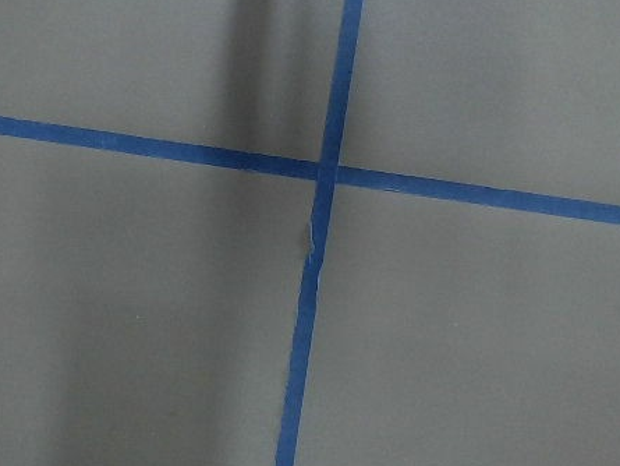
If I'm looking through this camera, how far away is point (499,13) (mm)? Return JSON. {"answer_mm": 347}
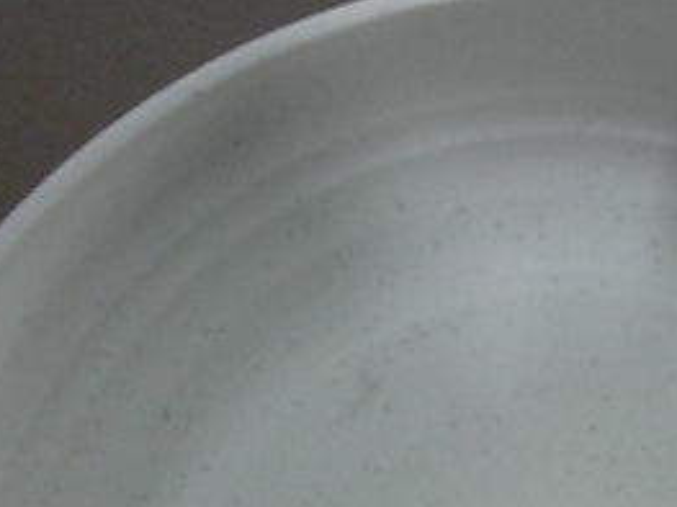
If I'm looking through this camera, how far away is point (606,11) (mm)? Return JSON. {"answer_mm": 154}
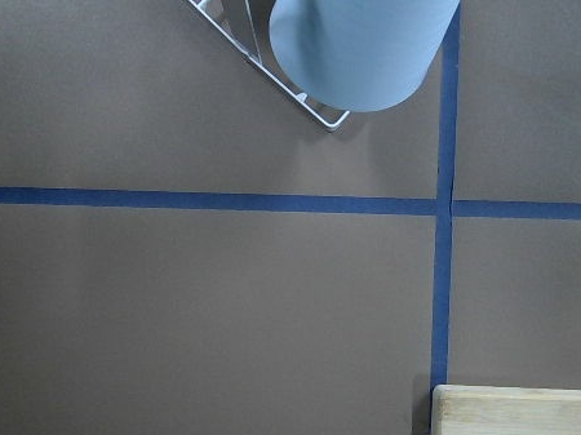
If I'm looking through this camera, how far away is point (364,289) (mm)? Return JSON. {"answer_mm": 356}
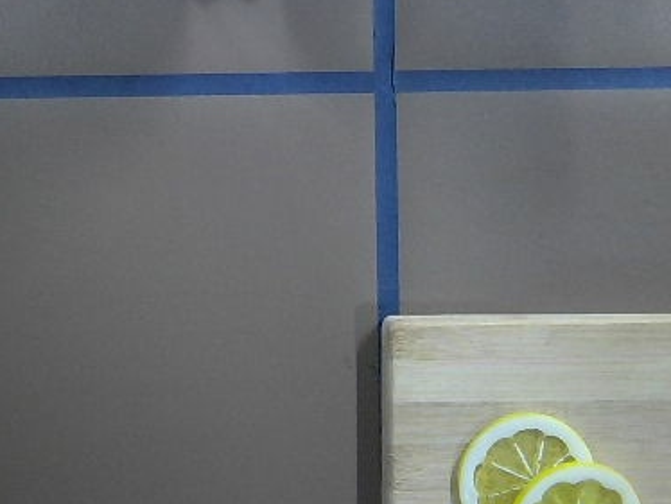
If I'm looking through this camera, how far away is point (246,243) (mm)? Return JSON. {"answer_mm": 375}
